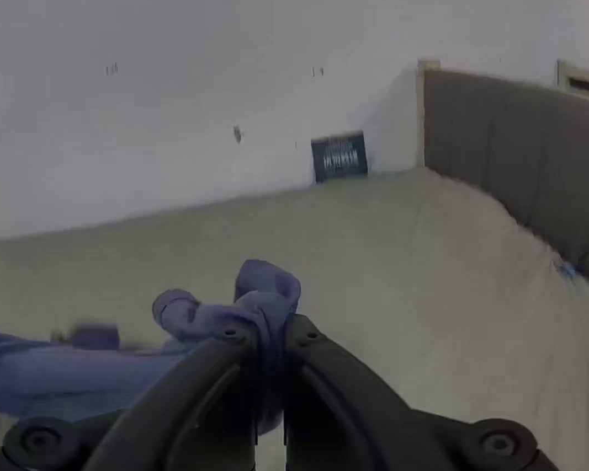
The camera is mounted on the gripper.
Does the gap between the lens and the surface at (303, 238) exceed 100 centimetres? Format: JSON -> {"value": false}
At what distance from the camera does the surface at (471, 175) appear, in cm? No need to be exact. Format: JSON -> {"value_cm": 70}
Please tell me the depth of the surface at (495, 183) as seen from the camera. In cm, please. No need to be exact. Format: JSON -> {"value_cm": 61}
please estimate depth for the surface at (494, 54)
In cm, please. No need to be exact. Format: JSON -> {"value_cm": 86}
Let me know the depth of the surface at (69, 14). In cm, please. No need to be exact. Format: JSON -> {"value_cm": 60}
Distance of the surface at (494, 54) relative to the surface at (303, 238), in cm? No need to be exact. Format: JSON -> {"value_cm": 97}
